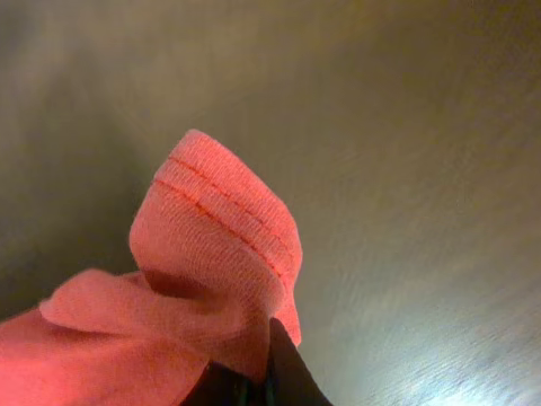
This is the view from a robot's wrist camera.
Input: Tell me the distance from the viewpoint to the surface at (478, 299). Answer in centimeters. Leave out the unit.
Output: 19.8
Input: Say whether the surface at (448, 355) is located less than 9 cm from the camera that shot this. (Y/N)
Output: N
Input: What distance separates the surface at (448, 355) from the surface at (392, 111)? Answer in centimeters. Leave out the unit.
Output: 13.4
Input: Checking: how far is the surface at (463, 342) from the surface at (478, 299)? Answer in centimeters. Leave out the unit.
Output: 2.4
